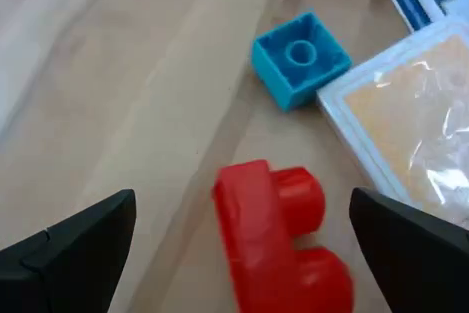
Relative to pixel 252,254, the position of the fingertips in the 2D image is higher.
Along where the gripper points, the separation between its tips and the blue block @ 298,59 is 2.2 inches.
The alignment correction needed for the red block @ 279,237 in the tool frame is 0.5 inches right and 0.5 inches down.
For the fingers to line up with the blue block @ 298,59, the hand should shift 1.1 inches right.
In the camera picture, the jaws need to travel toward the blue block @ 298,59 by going up.
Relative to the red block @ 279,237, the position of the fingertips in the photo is higher.
